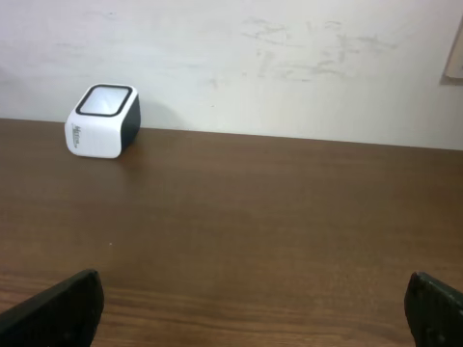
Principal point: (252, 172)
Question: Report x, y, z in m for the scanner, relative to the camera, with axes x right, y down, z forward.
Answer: (-0.237, -0.079, 0.489)

